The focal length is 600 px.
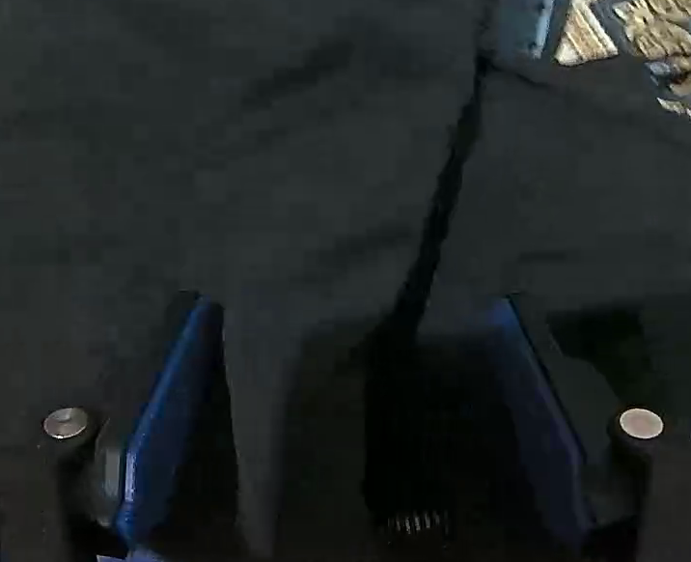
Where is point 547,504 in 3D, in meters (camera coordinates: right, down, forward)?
(0.028, 0.033, 0.078)

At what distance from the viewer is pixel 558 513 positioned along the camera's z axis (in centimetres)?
7.3

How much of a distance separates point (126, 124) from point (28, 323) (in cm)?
5.7

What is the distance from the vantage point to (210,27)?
0.133m

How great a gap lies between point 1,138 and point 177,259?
0.064 m

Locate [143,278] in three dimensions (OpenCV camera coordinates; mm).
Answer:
(-47, 1, 134)

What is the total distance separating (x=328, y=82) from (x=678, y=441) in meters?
0.104

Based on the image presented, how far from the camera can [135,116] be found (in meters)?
0.138

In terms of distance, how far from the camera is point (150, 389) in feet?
0.274

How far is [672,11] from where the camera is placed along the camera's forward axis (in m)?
0.141

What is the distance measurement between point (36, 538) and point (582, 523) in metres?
0.063

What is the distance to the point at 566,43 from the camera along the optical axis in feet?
0.510

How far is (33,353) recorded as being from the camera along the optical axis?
0.135 meters

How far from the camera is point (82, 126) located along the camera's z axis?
13.9 cm

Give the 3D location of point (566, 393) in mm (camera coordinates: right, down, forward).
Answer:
(32, 17, 82)

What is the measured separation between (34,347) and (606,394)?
12.7 cm

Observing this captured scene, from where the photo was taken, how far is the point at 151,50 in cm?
13.6
